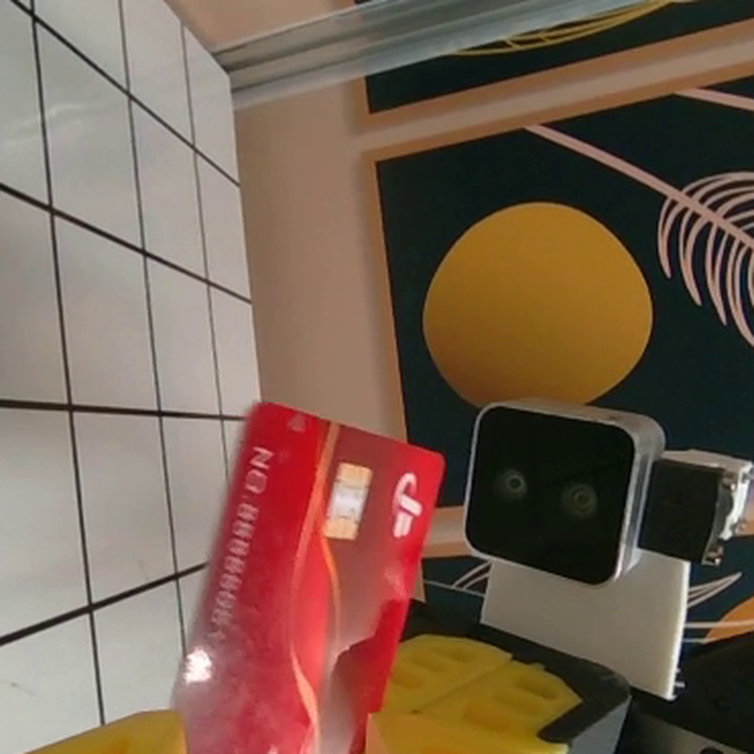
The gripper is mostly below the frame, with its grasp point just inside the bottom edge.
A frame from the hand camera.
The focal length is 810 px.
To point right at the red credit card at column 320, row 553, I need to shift 6 millimeters to the right and 10 millimeters up.
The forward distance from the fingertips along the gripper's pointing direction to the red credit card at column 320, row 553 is 26 millimeters.
